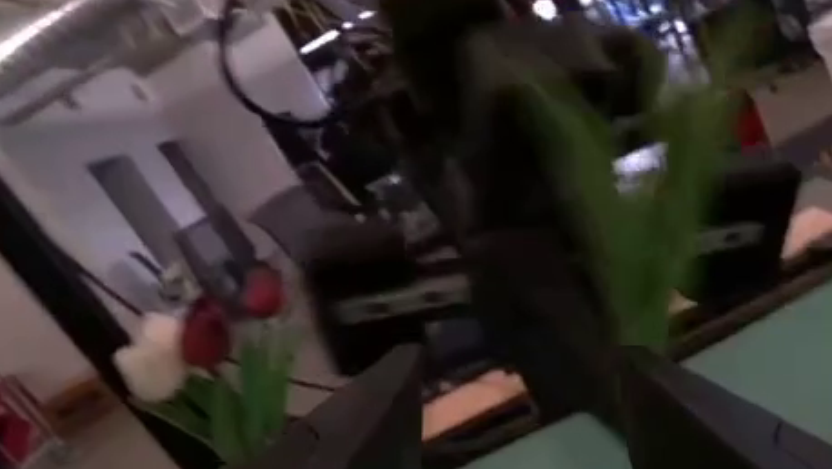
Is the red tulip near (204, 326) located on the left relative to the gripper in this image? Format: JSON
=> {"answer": true}
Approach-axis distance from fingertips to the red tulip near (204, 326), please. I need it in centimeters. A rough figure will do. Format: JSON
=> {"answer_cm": 26}
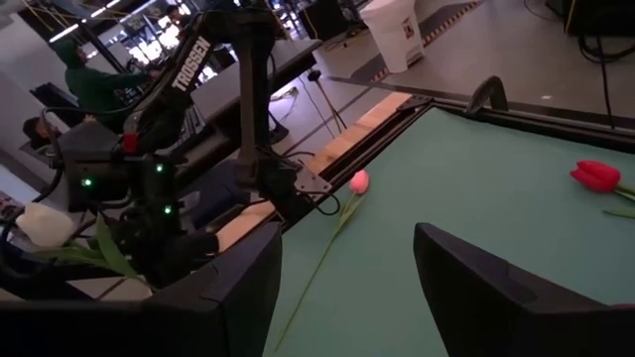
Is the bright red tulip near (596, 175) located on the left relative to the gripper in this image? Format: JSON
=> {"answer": false}
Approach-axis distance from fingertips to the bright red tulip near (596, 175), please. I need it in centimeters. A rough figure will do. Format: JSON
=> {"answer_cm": 27}
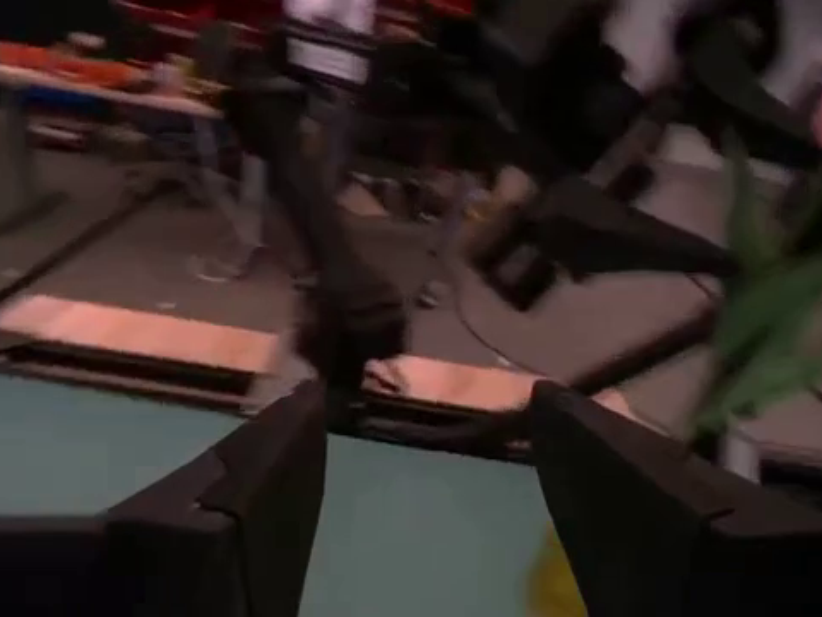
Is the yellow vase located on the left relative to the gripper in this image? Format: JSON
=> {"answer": false}
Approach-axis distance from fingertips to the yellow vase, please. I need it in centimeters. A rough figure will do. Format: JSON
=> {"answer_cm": 21}
